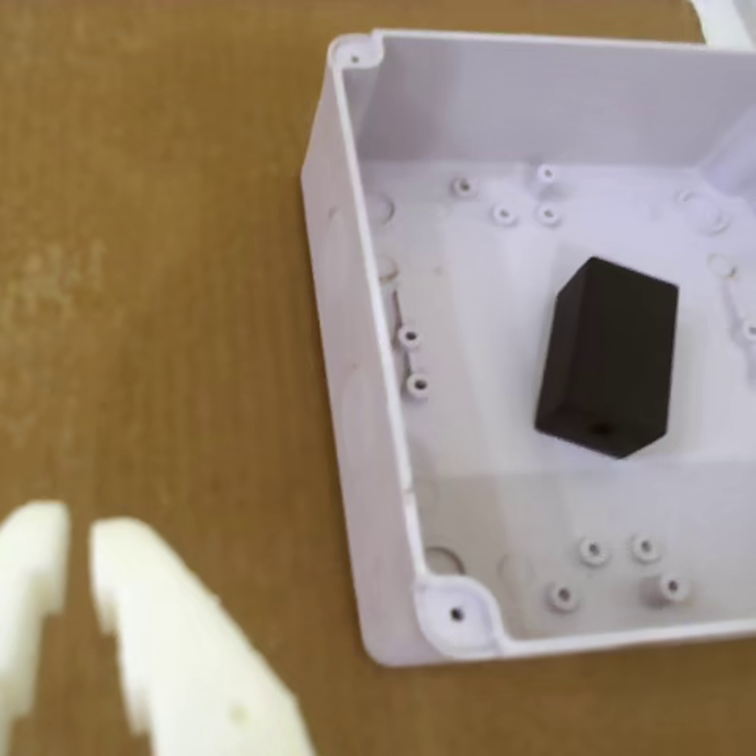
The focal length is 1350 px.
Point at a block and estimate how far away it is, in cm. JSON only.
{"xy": [608, 358], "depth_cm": 25.2}
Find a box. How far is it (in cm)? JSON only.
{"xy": [364, 378], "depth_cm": 23.6}
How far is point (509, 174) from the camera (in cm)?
29.1
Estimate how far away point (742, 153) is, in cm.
29.2
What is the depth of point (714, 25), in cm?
34.7
